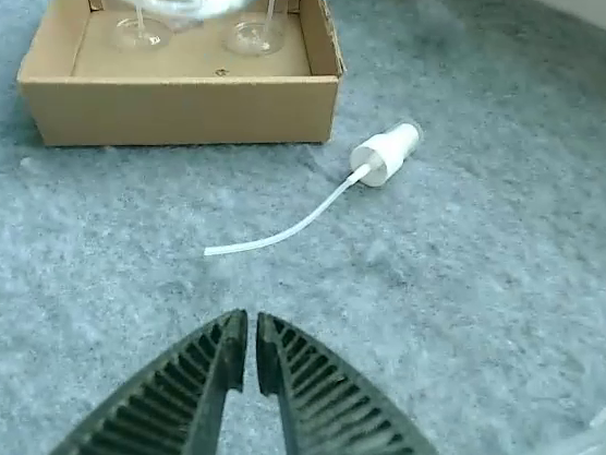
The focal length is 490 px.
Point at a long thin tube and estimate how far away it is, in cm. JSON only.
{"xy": [243, 247], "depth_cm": 22.6}
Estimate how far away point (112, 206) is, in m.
0.24
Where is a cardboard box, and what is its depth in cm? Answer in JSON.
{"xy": [93, 94], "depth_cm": 23.2}
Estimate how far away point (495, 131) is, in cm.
29.2
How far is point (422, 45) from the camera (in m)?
0.35
